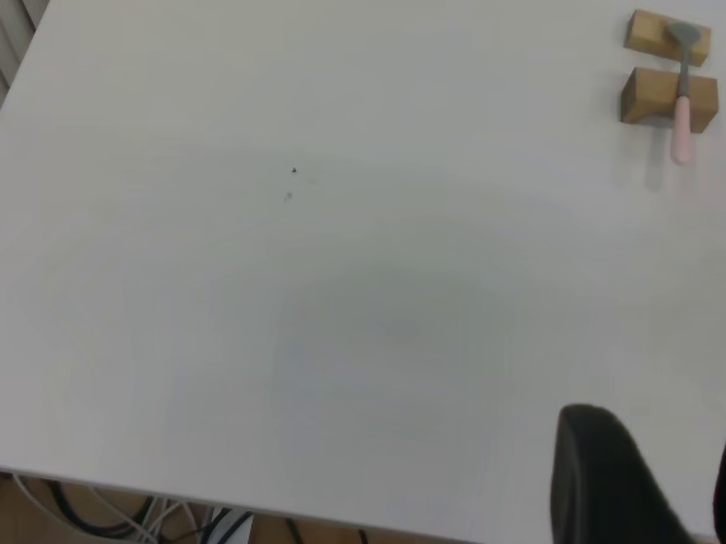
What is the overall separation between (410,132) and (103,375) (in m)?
0.274

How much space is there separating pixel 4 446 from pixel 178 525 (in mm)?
753

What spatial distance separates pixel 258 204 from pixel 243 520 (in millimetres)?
717

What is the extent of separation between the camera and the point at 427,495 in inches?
18.04

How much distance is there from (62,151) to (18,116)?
1.90 inches

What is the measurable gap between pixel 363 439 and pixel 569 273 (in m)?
0.181

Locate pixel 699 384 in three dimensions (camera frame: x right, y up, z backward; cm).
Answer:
(21.3, -7.1, -49.1)

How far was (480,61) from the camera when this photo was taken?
60.9 centimetres

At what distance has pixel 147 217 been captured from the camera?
0.540m

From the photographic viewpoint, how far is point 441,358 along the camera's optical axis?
497mm

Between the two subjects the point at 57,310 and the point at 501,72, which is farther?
the point at 501,72

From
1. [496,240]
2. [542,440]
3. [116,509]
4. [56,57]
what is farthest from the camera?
[116,509]

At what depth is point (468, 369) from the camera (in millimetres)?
494

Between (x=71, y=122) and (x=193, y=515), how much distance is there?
29.82 inches

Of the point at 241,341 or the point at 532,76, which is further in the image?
the point at 532,76

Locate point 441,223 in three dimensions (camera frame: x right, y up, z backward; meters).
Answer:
(0.055, 0.034, -0.542)

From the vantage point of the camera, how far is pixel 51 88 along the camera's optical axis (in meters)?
0.589

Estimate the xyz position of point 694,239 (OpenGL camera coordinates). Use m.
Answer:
(0.230, 0.023, -0.539)

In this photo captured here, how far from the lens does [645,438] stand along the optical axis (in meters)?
0.475

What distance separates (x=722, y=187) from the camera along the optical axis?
0.560m

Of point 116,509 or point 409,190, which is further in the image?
point 116,509

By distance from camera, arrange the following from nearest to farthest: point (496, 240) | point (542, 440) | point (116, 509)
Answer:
point (542, 440), point (496, 240), point (116, 509)

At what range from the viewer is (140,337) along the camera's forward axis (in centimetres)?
50.0
